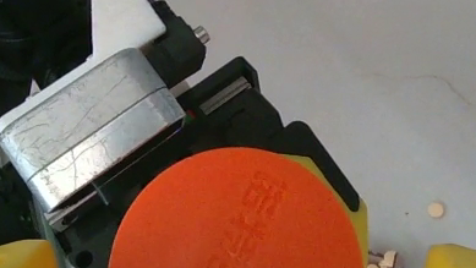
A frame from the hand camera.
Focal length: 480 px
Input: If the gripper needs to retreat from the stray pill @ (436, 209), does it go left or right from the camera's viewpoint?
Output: Left
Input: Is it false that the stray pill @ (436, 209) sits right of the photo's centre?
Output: No
